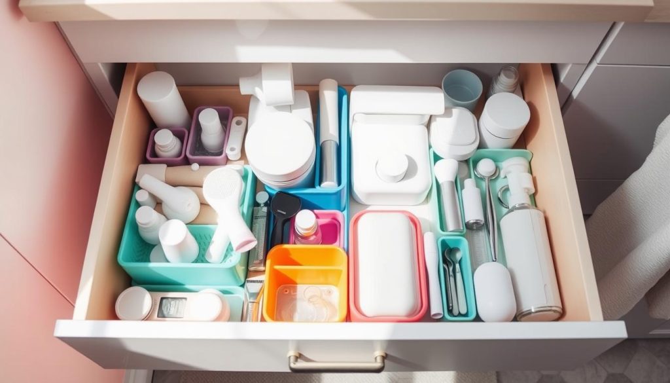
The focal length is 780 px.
Is the turquoise plastic bin seen at (186, 271) more than 9 cm wide, edge to edge?
yes
For this image, determine the depth of the turquoise plastic bin seen at (186, 271). In centimeters, please.
93.1 cm
What's the actual width across the white round lid seen at (280, 146) (centimeters)?
8.8 cm
I'm about to grab the pink plastic bin seen at (353, 273). How wide is it (centimeters)?
9.1 cm
Quick check: how far is the white round lid seen at (280, 146) from the pink plastic bin seen at (353, 273) (centimeters)?
17.8 cm
What distance separates the white soap dispenser from the camera (centimeters)?
94.0 cm
Compute the real length of the white soap dispenser. In centimeters, please.
19.9 cm
